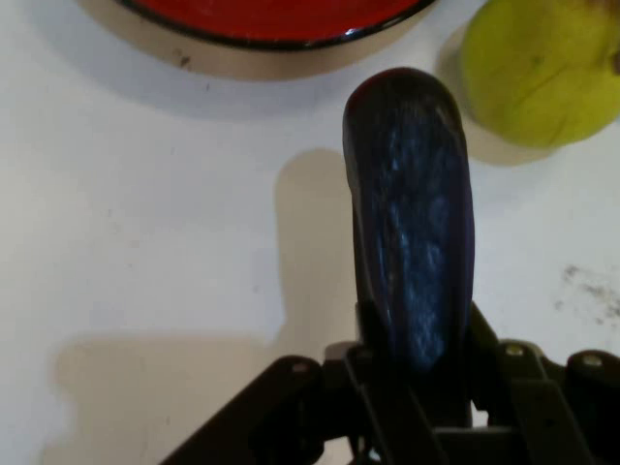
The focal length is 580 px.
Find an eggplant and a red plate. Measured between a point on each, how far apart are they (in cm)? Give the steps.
Eggplant: at (403, 138), depth ≈ 15.7 cm
Red plate: at (285, 24), depth ≈ 29.1 cm
Gap in the image plane ≈ 8.6 cm
Depth gap = 29.1 − 15.7 = 13.4 cm
Distance = √(gap in the image plane² + depth gap²) = √(8.6² + 13.4²) = 15.9 cm
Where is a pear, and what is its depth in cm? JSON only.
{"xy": [541, 58], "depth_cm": 24.4}
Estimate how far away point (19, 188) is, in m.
0.288
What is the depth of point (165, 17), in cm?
27.0
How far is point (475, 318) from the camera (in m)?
0.163
